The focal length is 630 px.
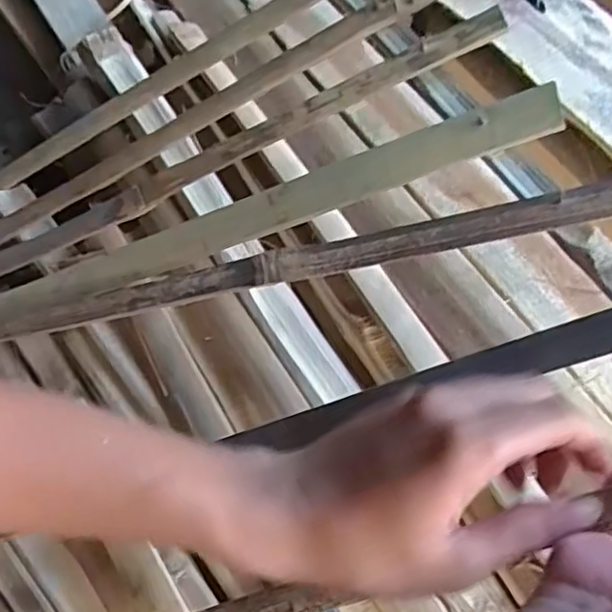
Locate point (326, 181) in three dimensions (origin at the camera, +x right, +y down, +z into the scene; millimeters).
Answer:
(11, -74, 393)

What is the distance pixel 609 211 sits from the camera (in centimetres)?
34.3

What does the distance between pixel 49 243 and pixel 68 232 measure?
0.062 ft

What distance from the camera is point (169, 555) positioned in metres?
0.388

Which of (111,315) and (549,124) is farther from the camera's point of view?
(111,315)

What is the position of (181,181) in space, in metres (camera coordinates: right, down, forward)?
(-0.087, -0.085, 0.439)

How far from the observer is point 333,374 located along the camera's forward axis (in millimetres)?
420

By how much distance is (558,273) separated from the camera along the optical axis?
426mm

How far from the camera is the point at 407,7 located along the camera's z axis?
0.417 metres

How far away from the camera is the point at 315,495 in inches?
9.85

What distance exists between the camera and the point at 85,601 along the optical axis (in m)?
0.398

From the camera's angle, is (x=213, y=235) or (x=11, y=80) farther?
(x=11, y=80)

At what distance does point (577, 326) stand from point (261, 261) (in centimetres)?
17.8

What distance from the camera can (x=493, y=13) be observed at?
386mm

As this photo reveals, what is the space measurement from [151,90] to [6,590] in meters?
0.377

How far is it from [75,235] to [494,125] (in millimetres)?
295

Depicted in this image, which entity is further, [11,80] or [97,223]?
[11,80]

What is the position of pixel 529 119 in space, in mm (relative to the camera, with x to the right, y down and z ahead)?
(119, -100, 369)

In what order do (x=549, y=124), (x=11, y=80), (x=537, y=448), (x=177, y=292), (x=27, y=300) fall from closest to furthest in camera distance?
(x=537, y=448)
(x=549, y=124)
(x=177, y=292)
(x=27, y=300)
(x=11, y=80)

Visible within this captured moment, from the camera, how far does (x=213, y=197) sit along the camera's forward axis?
46.8cm

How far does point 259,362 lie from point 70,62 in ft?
1.128

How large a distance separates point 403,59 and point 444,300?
0.487 ft

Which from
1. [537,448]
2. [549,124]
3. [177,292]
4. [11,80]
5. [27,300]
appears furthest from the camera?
[11,80]
